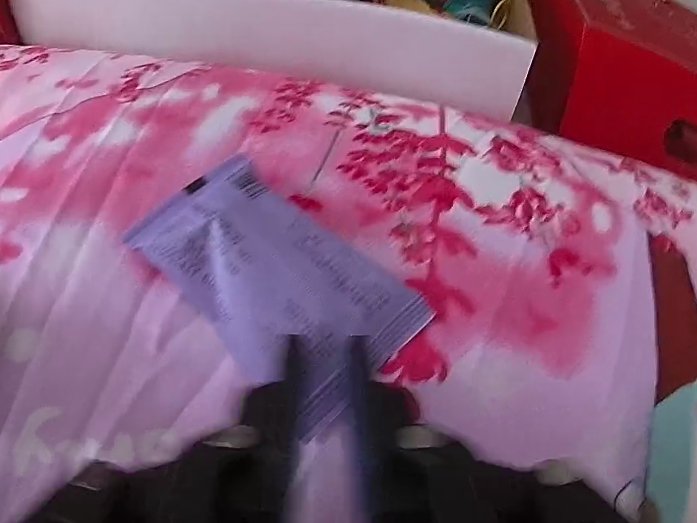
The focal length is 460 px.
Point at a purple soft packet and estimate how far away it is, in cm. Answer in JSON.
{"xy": [276, 269], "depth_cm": 16.2}
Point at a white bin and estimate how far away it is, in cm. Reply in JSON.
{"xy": [267, 40], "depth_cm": 26.2}
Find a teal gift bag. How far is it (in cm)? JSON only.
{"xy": [673, 474], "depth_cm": 9.7}
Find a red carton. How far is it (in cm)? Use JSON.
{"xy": [672, 92], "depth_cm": 24.8}
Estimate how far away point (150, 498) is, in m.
0.065
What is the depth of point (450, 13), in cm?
34.5
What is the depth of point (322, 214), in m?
0.183
